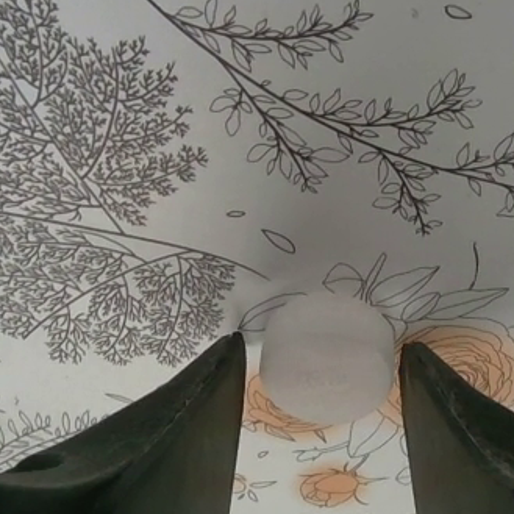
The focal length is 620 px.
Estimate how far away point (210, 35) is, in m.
0.111
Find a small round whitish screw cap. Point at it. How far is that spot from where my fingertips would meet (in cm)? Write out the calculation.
Where the fingertips would meet: pixel (320, 351), depth ≈ 14.9 cm
Small round whitish screw cap: pixel (327, 364), depth ≈ 14.1 cm
Ahead = object depth − fingertip depth = 14.1 − 14.9 = -0.8 cm
Right of the fingertips ≈ 0.2 cm
Down from the fingertips ≈ 0.2 cm
Distance = √(ahead² + right² + down²) = √((-0.8)² + 0.2² + 0.2²) = 0.8 cm
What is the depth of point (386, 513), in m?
0.195
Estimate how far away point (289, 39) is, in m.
0.111
